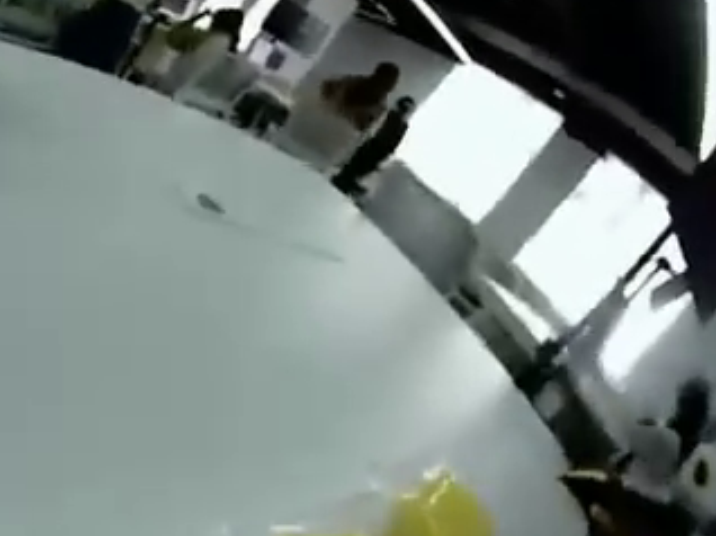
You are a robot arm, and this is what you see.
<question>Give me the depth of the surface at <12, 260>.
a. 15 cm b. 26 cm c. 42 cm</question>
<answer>b</answer>
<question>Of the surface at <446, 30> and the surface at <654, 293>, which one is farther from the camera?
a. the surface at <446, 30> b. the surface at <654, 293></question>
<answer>a</answer>
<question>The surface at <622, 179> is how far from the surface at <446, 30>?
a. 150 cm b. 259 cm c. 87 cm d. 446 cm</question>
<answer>b</answer>
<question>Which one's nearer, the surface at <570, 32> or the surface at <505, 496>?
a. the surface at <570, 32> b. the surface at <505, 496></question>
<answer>b</answer>
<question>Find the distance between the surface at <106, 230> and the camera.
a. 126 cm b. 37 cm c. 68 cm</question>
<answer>b</answer>
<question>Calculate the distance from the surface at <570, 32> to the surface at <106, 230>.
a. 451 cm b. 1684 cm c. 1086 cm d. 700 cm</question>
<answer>a</answer>
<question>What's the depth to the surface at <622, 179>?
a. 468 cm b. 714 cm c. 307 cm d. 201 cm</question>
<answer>a</answer>
